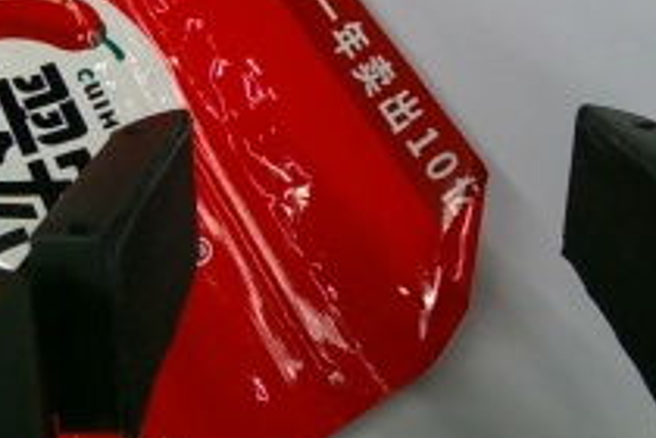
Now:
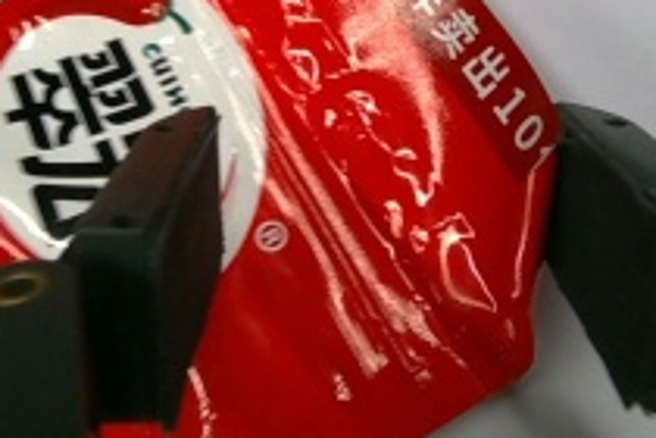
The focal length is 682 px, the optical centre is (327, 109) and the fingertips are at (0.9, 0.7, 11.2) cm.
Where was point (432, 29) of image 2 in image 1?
[352, 70]
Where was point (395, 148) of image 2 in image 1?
[313, 173]
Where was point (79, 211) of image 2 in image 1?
[16, 226]
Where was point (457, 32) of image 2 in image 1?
[375, 75]
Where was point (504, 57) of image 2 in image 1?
[418, 101]
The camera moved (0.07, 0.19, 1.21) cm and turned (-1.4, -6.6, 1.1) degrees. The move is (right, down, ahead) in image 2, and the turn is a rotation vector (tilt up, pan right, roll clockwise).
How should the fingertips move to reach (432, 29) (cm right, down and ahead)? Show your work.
Same point in image 1: (352, 70)
Lens distortion: small, but the point shifts too little to triangulate reliably
Depth by eye ≈ 12.4 cm
Right of the camera = (x − centre x) × depth / focal length = (432 − 327) × 12.4 / 682 = 1.9 cm
Down from the camera = (y − centre y) × depth / focal length = (29 − 109) × 12.4 / 682 = -1.5 cm
Offset = (right, down, depth) − fingertips = (1.9, -1.5, 12.4) − (0.9, 0.7, 11.2) = (1.0, -2.2, 1.2) cm
Between the fingers? no
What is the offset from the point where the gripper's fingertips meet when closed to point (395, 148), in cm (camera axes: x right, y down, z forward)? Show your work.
Same point in image 1: (313, 173)
Lens distortion: small
Without the rotation = (313, 173) rotated by (1.4, 6.6, -1.1) degrees = (393, 156)
Disparity in y = 156 − 148 = 8 px, too small to triangulate
Depth by eye ≈ 11.9 cm
Right of the camera = (x − centre x) × depth / focal length = (395 − 327) × 11.9 / 682 = 1.2 cm
Down from the camera = (y − centre y) × depth / focal length = (148 − 109) × 11.9 / 682 = 0.7 cm
Offset = (right, down, depth) − fingertips = (1.2, 0.7, 11.9) − (0.9, 0.7, 11.2) = (0.3, 0.0, 0.7) cm
Between the fingers? maybe
